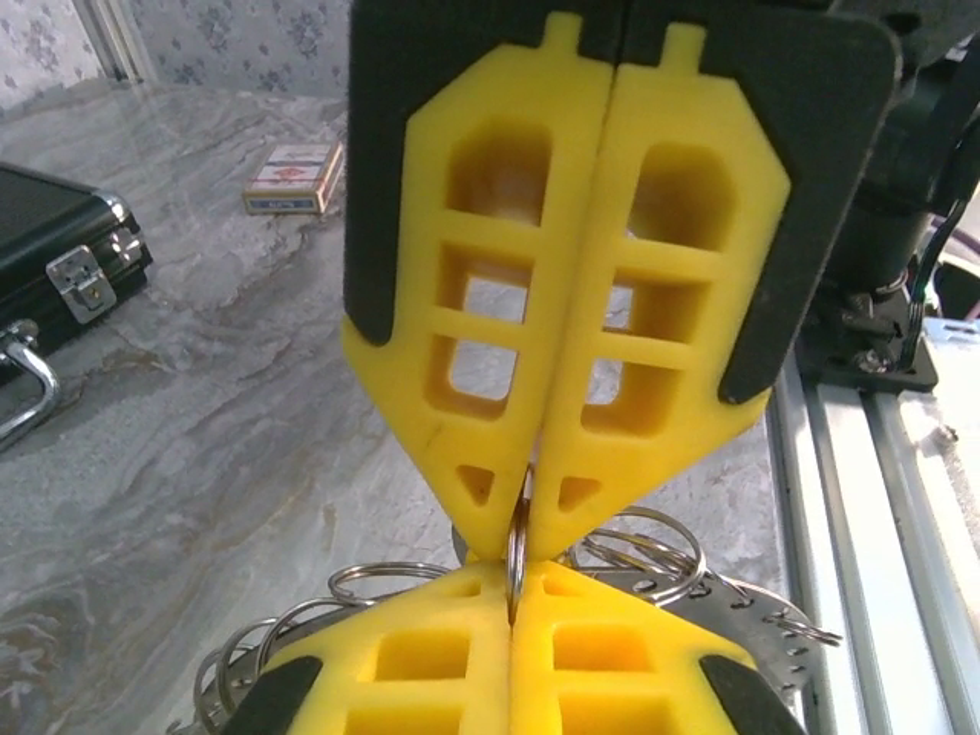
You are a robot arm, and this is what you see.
<question>Which image half, left or right, should the arm drop a lid in so it is on the other side from the metal handle?</question>
<answer>right</answer>
<question>Suppose a robot must pull the metal handle, not push it, so it lines up with the image centre. Which side of the metal handle should the gripper hold, right or left?</question>
<answer>right</answer>
